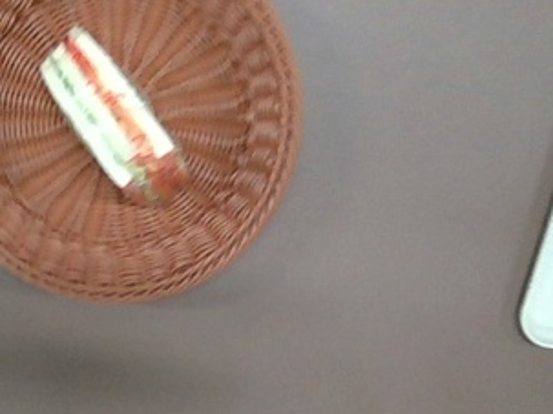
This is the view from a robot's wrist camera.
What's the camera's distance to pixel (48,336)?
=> About 62.1 centimeters.
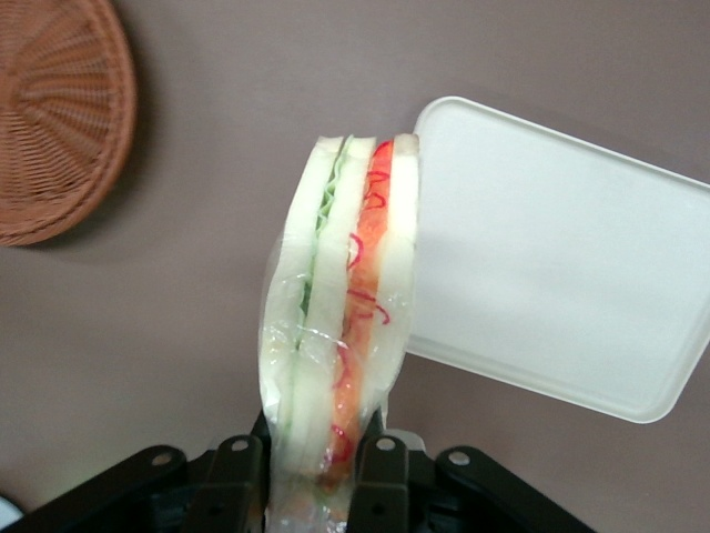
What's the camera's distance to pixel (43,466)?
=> About 53.0 centimeters.
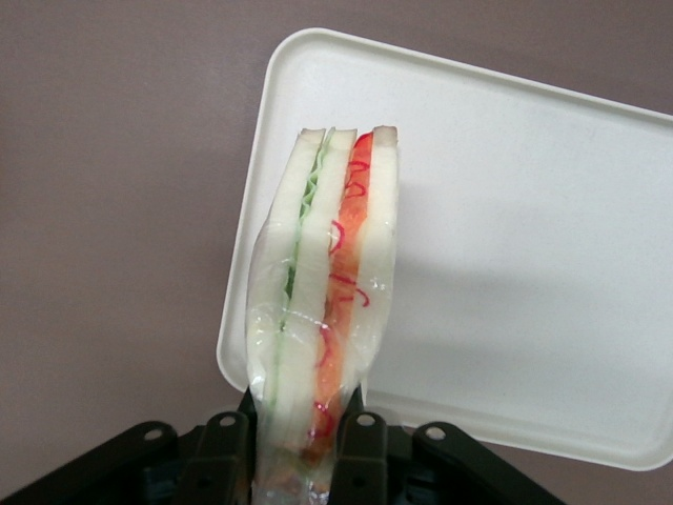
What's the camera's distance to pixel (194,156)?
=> About 29.1 centimeters.
